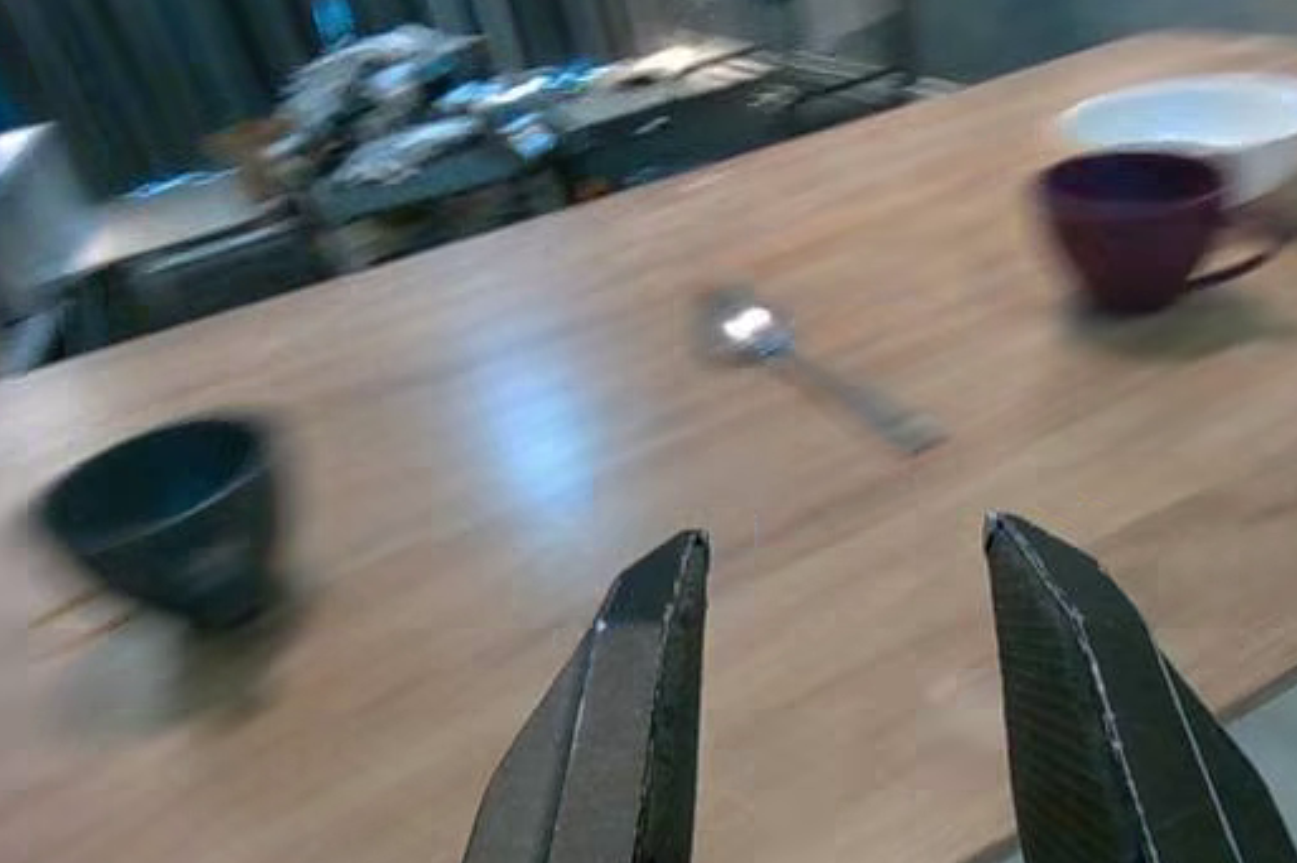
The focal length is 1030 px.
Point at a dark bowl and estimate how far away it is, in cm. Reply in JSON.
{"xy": [175, 528], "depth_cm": 37.0}
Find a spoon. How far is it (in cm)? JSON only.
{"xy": [745, 331], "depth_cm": 58.0}
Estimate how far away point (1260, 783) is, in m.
0.07
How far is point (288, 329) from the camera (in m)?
0.76
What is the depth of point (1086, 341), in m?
0.50
